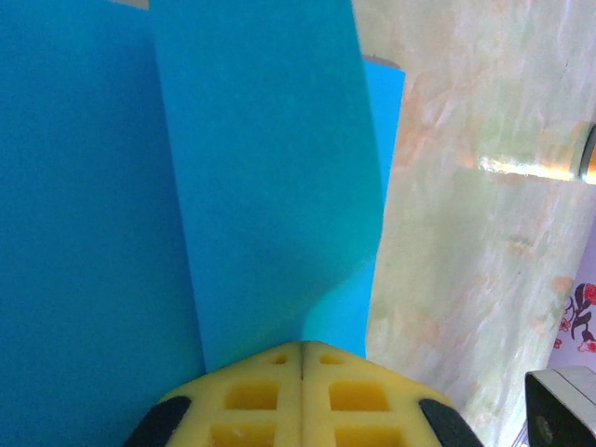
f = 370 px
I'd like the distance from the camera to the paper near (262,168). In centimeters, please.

6.2 cm

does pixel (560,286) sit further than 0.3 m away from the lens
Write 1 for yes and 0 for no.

1

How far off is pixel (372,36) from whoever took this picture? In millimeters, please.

84 mm

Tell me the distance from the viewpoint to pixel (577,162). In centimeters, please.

30.0 cm

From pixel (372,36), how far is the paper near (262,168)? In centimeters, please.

4.7 cm

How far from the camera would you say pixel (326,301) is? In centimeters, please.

8.7 cm

